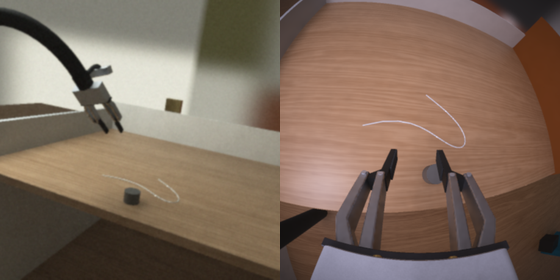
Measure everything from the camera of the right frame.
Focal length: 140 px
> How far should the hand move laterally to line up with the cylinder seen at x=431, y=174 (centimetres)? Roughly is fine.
For the fingers to line up with the cylinder seen at x=431, y=174, the hand should shift 3 centimeters to the right.
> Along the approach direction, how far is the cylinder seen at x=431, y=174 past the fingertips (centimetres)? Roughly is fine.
Only counting the approach direction, the cylinder seen at x=431, y=174 is forward of the fingertip plane by 13 centimeters.
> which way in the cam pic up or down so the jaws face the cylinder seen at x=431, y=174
For the jaws to point directly at the cylinder seen at x=431, y=174, the camera frame direction is down.
